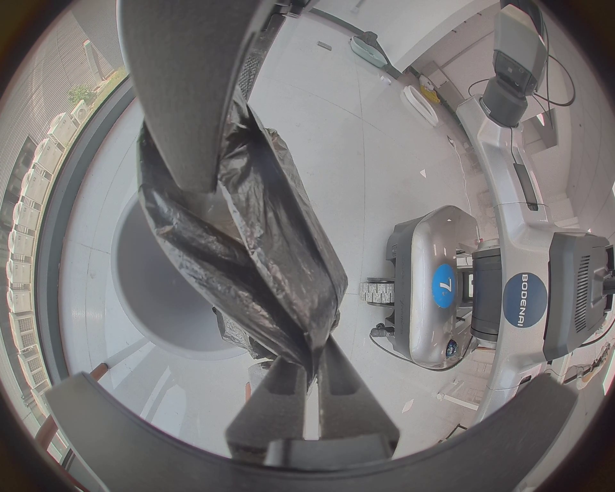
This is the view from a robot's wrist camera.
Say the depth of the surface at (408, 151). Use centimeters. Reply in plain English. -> The surface at (408, 151) is at a depth of 79.9 cm.
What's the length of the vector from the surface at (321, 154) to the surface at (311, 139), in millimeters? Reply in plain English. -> Between the surface at (321, 154) and the surface at (311, 139), the distance is 70 mm.
